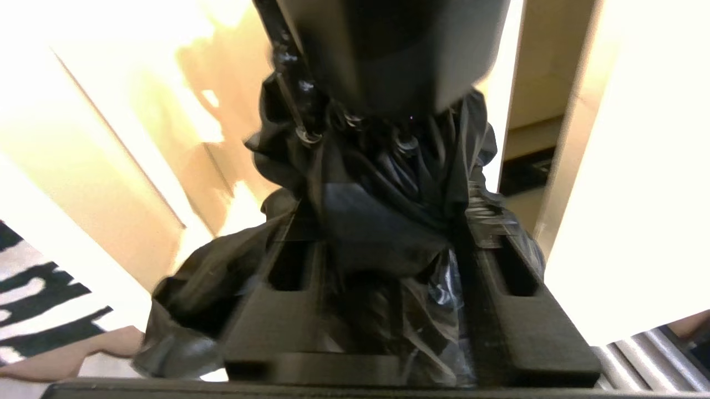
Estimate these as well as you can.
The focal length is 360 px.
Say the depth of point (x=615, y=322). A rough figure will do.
approximately 35 centimetres
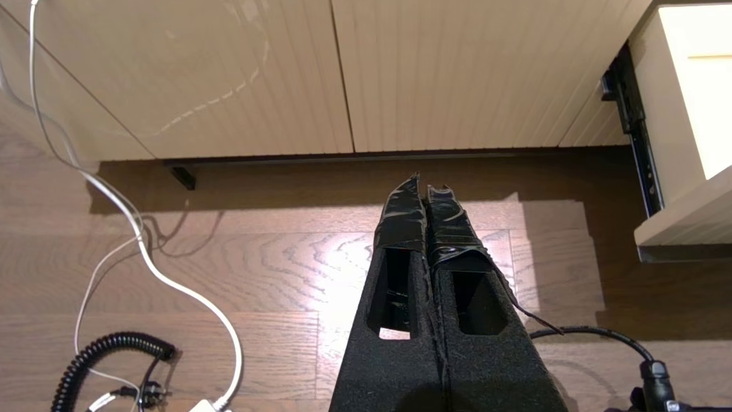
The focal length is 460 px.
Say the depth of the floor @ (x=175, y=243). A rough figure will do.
approximately 82 centimetres
